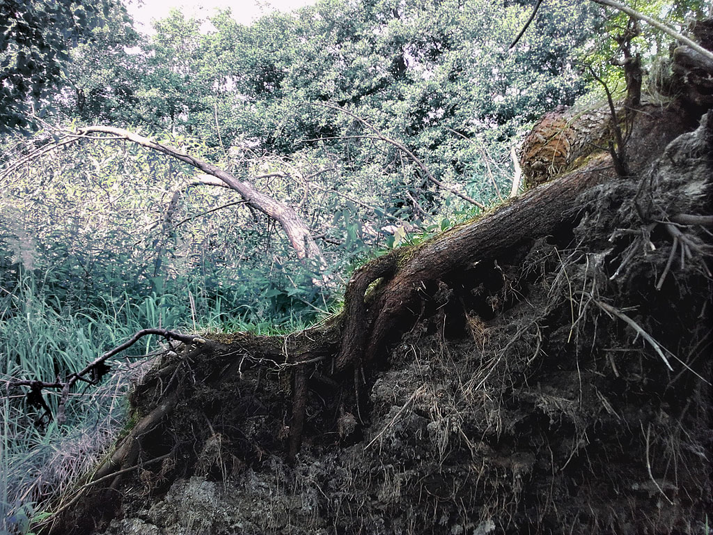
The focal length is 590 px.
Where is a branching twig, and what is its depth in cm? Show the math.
Location: (98, 366)
Opposite edges: (12, 386), (202, 338)
Size in pixels = sqrt((202 - 12)^2 + (386 - 338)^2) = 196 px
Actual size: about 76.1 cm
Distance = focal length * actual size / size in pixels = 590 * 76.1 / 196 = 229.1 cm
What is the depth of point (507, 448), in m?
2.40
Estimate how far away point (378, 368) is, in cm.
273.5
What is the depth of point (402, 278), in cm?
261.8
